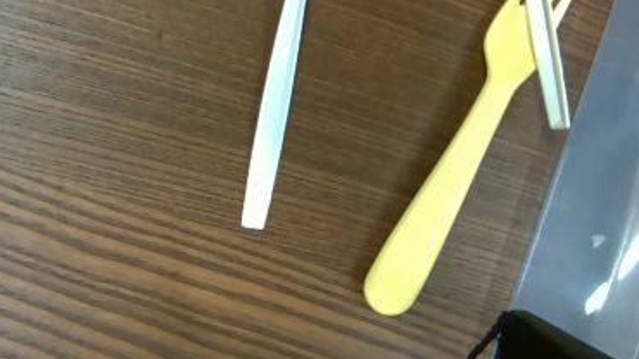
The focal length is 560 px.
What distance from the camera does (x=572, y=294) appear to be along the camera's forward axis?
0.261 m

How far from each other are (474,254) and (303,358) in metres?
0.082

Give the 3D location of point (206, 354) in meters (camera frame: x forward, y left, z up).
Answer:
(0.219, 0.045, -0.068)

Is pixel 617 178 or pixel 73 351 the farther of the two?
pixel 617 178

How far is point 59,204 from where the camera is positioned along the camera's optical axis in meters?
0.199

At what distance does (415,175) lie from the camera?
237mm

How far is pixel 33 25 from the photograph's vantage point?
19.1cm

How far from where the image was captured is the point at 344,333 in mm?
234

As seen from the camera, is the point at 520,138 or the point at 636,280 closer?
the point at 520,138

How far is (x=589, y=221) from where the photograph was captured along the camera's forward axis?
260mm

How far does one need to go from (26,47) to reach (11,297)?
94 millimetres

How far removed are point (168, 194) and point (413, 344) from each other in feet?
0.386

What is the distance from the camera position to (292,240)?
225 mm

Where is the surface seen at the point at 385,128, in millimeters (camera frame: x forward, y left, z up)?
(232, -26, 21)

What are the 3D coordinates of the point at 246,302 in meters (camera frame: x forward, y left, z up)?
(0.222, 0.029, -0.048)

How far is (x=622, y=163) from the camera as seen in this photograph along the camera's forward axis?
0.262m

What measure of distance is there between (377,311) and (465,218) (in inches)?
2.08

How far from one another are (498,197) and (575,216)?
0.037 m

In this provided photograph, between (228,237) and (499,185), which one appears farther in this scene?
(499,185)

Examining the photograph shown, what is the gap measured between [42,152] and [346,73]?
0.398ft

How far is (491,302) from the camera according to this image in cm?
25.1

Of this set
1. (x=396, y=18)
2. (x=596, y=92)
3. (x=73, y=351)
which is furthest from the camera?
(x=596, y=92)

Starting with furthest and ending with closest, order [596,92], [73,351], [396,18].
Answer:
1. [596,92]
2. [396,18]
3. [73,351]
